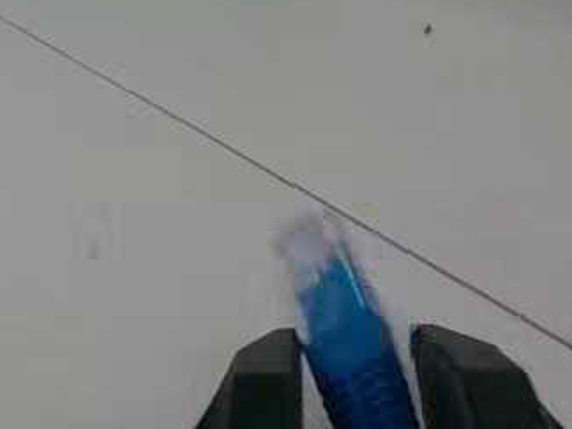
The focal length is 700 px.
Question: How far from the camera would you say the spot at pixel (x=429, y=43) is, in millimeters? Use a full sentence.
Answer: Relative to the camera, the spot at pixel (x=429, y=43) sits at a depth of 195mm.

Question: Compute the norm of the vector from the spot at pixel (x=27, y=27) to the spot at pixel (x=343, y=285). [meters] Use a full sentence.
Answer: Taking depth into account, the spot at pixel (x=27, y=27) and the spot at pixel (x=343, y=285) are 0.119m apart.

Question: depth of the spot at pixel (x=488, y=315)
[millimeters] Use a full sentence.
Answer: From the lens, the spot at pixel (x=488, y=315) is about 142mm away.

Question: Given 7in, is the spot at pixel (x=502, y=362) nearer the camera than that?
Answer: yes

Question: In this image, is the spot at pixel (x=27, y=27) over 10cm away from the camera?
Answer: yes

